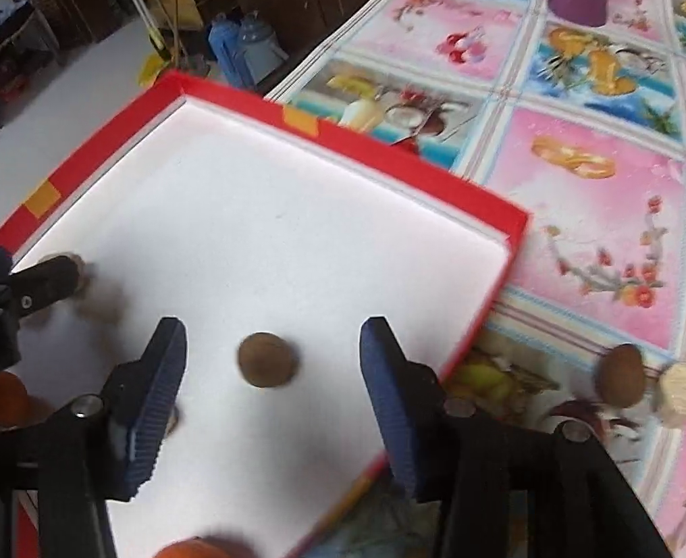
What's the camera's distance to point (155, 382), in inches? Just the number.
3.4
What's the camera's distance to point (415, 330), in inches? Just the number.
6.9
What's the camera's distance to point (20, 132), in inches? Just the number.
82.1
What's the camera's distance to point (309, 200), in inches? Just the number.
8.4
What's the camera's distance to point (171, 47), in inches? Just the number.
71.7
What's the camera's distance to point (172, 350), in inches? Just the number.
4.0
